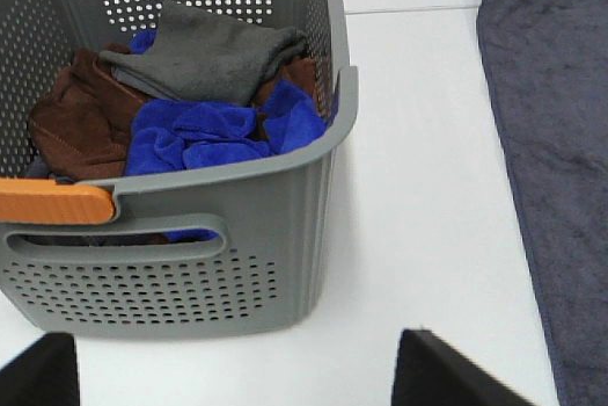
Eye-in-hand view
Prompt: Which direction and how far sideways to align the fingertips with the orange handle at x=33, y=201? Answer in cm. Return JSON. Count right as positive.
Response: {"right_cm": -9}

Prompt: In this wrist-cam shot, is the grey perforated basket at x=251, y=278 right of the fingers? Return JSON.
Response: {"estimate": true}

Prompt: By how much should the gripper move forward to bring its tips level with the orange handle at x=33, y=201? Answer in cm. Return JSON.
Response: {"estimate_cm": 16}

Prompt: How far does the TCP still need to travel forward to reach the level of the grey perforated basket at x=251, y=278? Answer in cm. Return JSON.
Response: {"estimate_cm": 22}

